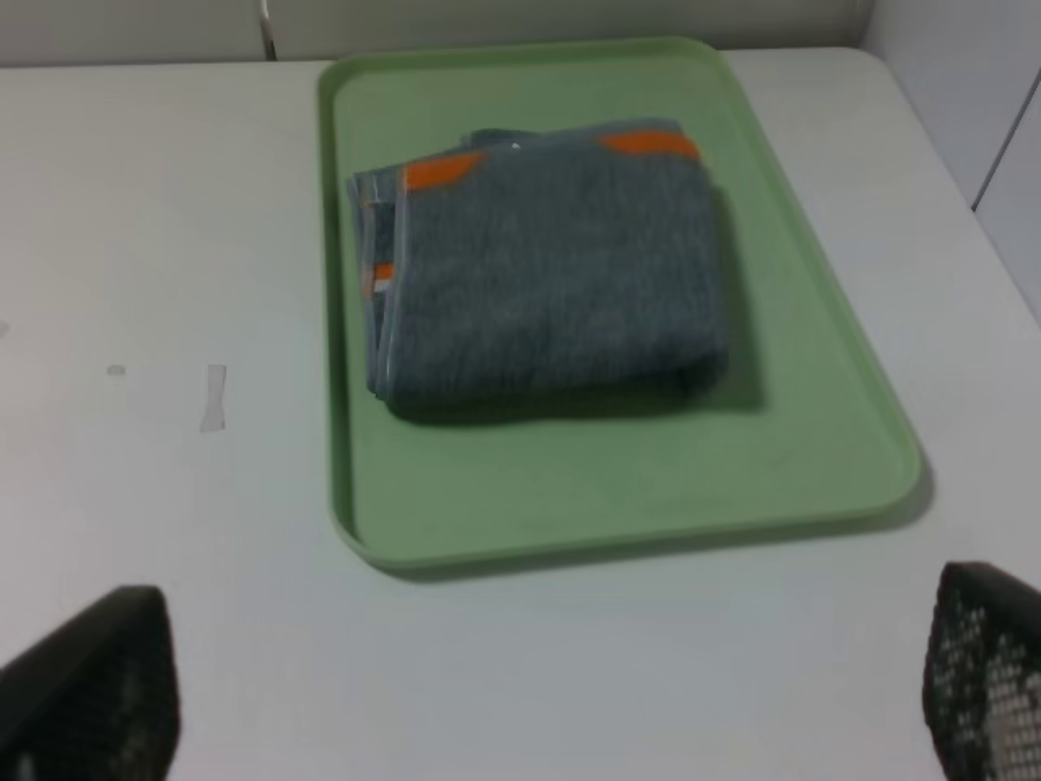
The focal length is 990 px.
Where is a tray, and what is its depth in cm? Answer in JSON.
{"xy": [801, 440], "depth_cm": 44.7}
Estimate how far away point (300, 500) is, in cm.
42.5
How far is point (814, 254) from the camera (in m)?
0.515
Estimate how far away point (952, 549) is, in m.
0.417
